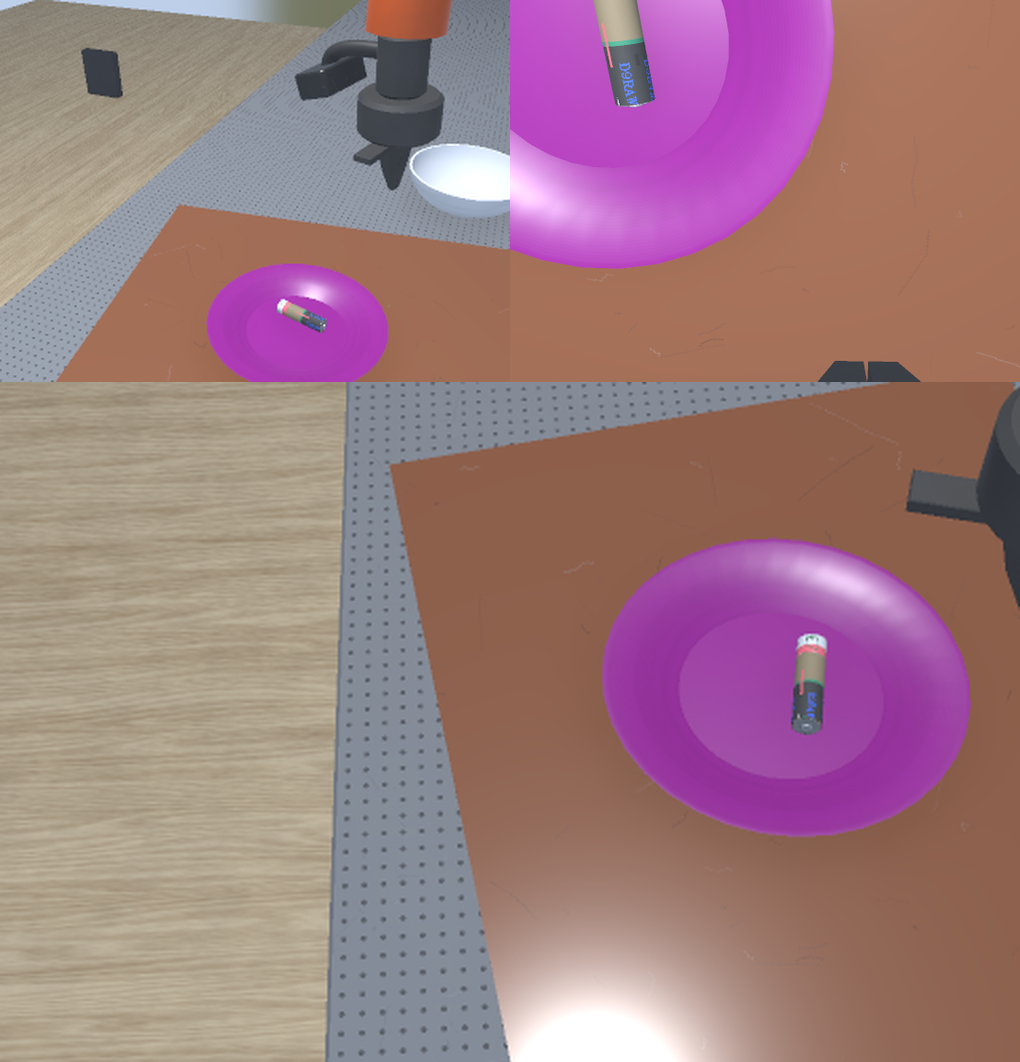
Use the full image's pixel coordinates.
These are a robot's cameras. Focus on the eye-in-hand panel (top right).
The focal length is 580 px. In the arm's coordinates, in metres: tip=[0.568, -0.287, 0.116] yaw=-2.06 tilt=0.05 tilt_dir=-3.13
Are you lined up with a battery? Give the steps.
Battery: pixel (621, 37)
Going straight down, the gripper lands at: (824, 145)
Gap right in the image ≈ -0.070 m
Gap up in the image ≈ 0.043 m
Image right, in the arm's axes = (cos(yaw), sin(yaw)) = (cos(-2.06), sin(-2.06)) = (-0.470, -0.883)
Image up, in the arm's axes = (-sin(yaw), cos(yaw)) = (0.883, -0.470)
Move = gap right · image right + gap up · image up = -0.070 · (-0.470, -0.883) + 0.043 · (0.883, -0.470) = (0.071, 0.042) m
Goal = tip + move = (0.568, -0.287) + (0.071, 0.042) = (0.639, -0.245) m
Length of the move = √(0.071² + 0.042²) = 0.082 m
Lined up (within 0.02 m)? 0.082 ≥ 0.02, so no
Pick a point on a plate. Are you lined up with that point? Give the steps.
Plate: pixel (591, 160)
Going straight down, the gripper lands at: (824, 145)
Gap right in the image ≈ -0.091 m
Gap up in the image ≈ -0.005 m
Image right, in the arm's axes = (cos(yaw), sin(yaw)) = (cos(-2.06), sin(-2.06)) = (-0.470, -0.883)
Image up, in the arm's axes = (-sin(yaw), cos(yaw)) = (0.883, -0.470)
Move = gap right · image right + gap up · image up = -0.091 · (-0.470, -0.883) + (-0.005) · (0.883, -0.470) = (0.038, 0.083) m
Goal = tip + move = (0.568, -0.287) + (0.038, 0.083) = (0.606, -0.204) m
Length of the move = √(0.038² + 0.083²) = 0.091 m
Lined up (within 0.02 m)? 0.091 ≥ 0.02, so no
